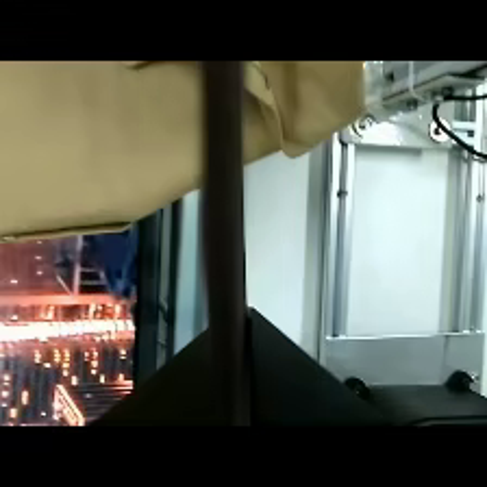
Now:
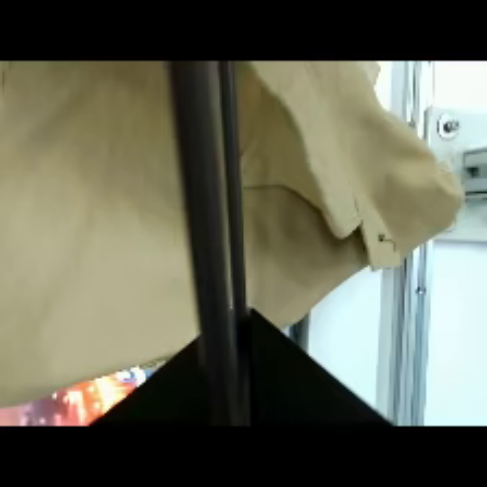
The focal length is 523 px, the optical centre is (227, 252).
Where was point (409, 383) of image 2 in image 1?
[335, 276]
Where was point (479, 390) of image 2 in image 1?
[411, 288]
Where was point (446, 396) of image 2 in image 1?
[376, 292]
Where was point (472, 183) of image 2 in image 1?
[393, 82]
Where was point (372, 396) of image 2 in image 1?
[298, 287]
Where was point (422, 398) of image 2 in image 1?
[349, 291]
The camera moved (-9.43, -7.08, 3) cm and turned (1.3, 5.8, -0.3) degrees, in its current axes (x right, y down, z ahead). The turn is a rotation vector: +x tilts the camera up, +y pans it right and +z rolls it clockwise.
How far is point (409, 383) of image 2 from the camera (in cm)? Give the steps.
Same point in image 1: (335, 276)
Lens distortion: small
Corrected for the turn = (335, 276) rotated by (-1.3, -5.8, 0.3) degrees = (281, 288)
Shift in x = 281 − 409 = -128 px
Pixels from centre = 281 − 227 = 54 px
Depth = (focal length × move right − pixels from centre × move ahead) ÷ shift = (523 × (-9.43) − 54 × 3) ÷ (-128) = (-4931.89 − 162) ÷ (-128) = -5093.89 ÷ (-128) = 39.8 cm
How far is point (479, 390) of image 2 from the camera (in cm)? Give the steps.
Same point in image 1: (411, 288)
Lens distortion: small
Corrected for the turn = (411, 288) rotated by (-1.3, -5.8, 0.3) degrees = (353, 300)
Shift in x = 353 − 479 = -126 px
Pixels from centre = 353 − 227 = 126 px
Depth = (focal length × move right − pixels from centre × move ahead) ÷ shift = (523 × (-9.43) − 126 × 3) ÷ (-126) = (-4931.89 − 378) ÷ (-126) = -5309.89 ÷ (-126) = 42.1 cm
